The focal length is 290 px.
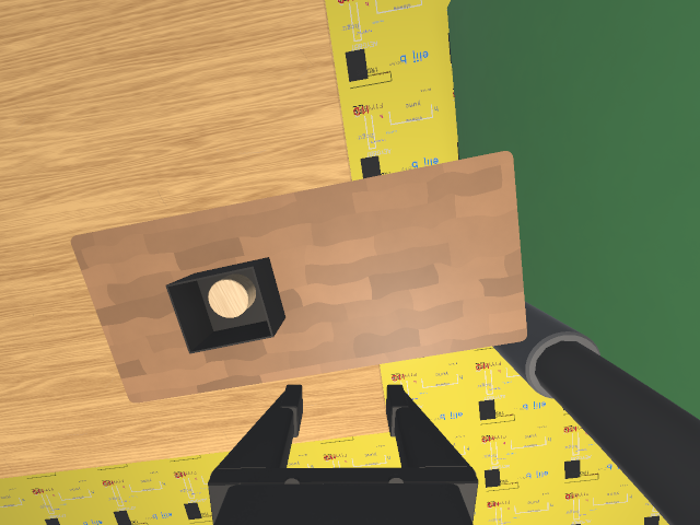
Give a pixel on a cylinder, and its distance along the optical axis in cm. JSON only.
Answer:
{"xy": [232, 295], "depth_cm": 33.3}

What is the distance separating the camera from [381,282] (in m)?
0.36

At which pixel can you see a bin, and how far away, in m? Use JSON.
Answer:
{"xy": [218, 328], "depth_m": 0.371}

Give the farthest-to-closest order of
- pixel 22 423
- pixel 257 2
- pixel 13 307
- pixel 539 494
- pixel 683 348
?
pixel 539 494 → pixel 22 423 → pixel 13 307 → pixel 683 348 → pixel 257 2

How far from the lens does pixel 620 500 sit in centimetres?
118.3

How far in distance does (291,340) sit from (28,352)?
349mm

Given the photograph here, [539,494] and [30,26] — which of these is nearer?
[30,26]

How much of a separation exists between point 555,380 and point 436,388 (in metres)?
0.87

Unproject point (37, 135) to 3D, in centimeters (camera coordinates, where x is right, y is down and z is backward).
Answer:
(-35.5, -14.5, -33.3)

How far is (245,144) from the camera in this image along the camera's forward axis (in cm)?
33.1

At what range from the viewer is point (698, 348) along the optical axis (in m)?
0.33

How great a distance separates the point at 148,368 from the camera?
15.22 inches

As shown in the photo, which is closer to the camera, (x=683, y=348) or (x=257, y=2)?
(x=257, y=2)

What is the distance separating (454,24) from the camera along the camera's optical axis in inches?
32.71

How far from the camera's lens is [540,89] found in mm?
515

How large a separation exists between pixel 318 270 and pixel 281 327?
0.09 m

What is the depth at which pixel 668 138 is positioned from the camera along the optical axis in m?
0.32

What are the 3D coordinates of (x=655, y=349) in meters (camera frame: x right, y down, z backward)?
(0.391, 0.111, -0.375)

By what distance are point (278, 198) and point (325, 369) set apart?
223 millimetres
